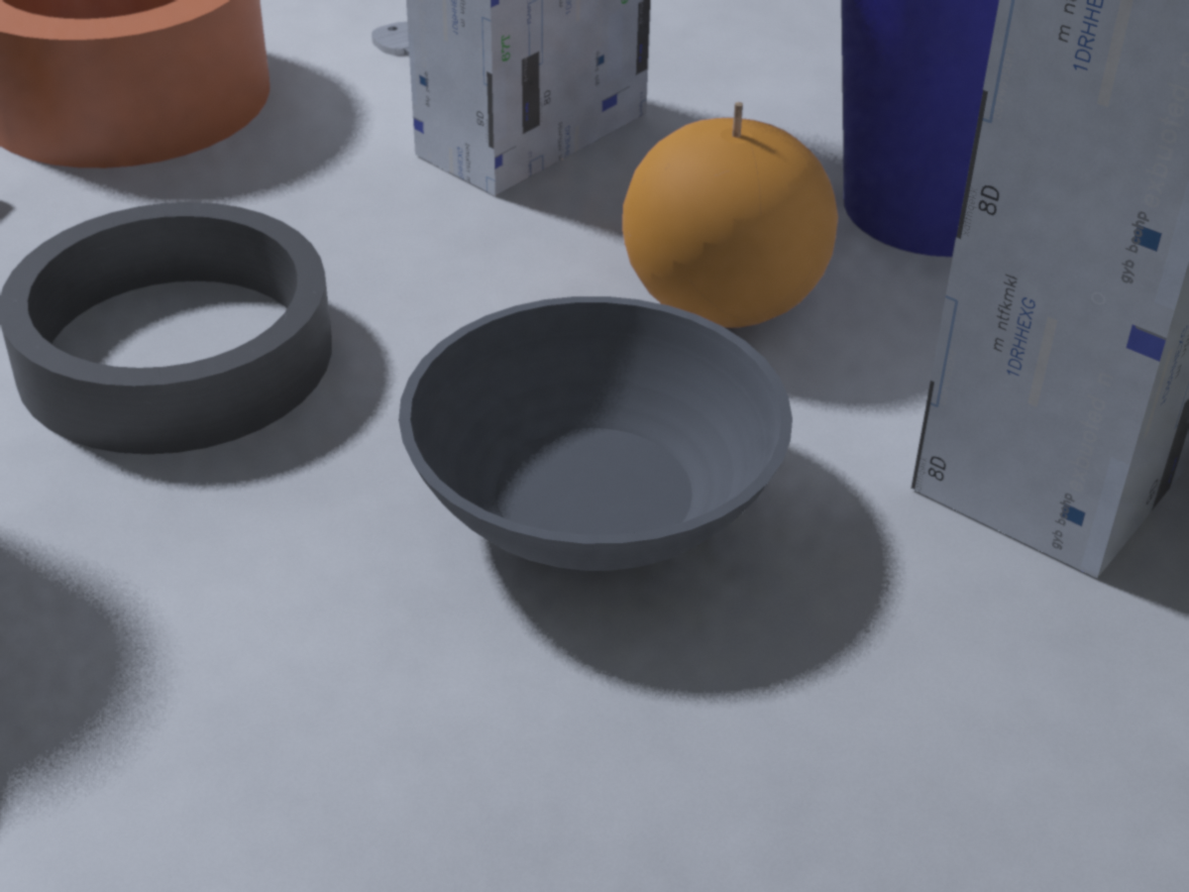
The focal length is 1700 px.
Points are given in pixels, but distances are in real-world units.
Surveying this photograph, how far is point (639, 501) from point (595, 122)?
0.195 meters

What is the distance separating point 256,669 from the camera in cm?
40.8

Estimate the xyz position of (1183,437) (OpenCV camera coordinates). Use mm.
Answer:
(156, -2, 449)

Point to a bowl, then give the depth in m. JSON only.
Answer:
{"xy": [594, 429], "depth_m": 0.474}

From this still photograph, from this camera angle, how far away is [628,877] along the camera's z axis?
36.4 cm

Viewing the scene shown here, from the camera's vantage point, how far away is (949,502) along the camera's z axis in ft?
1.494

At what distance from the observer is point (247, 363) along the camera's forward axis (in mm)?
462

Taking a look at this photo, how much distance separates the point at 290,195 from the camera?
0.572 metres

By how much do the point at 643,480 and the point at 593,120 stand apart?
185 millimetres

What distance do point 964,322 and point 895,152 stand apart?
0.123 metres

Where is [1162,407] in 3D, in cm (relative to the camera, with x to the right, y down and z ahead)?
(13.8, -0.9, 41.4)

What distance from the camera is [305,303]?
0.483 metres

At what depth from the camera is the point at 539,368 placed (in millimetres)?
474

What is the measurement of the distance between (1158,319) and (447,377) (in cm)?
18.2

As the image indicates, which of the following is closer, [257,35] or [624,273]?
[624,273]

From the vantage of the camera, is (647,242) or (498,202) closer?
(647,242)

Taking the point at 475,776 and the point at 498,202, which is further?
the point at 498,202

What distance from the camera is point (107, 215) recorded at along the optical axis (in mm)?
517
